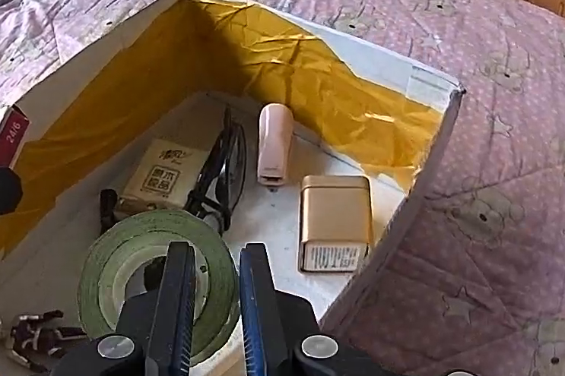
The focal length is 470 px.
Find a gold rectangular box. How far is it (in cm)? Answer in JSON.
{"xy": [334, 225], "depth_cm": 28.1}
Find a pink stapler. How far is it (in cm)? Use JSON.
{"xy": [274, 145], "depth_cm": 34.5}
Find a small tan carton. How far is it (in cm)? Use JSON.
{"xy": [158, 179], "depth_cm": 34.4}
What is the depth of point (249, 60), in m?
0.366
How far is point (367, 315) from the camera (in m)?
0.281
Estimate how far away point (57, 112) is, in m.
0.313
